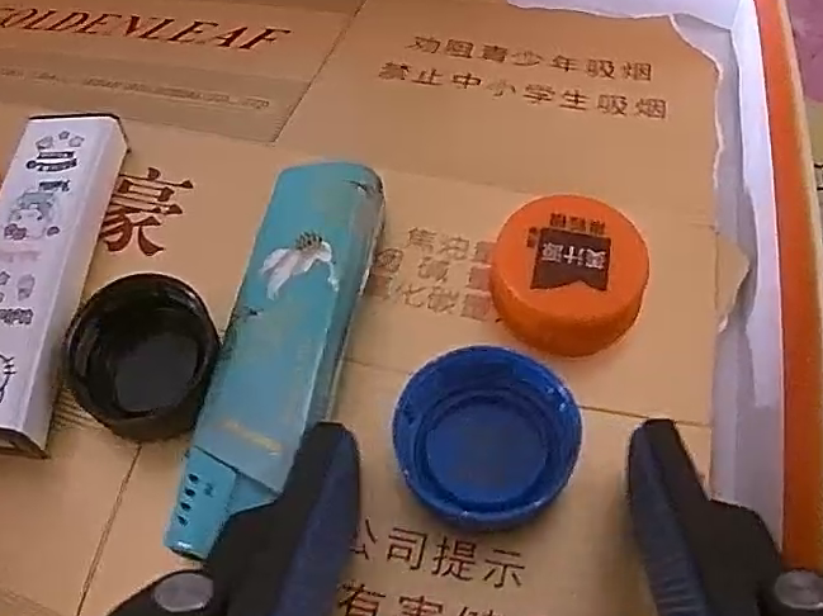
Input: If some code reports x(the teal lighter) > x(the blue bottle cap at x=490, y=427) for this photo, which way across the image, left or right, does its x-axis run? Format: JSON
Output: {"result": "left"}
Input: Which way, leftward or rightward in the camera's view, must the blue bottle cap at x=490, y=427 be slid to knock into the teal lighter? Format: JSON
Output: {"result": "leftward"}
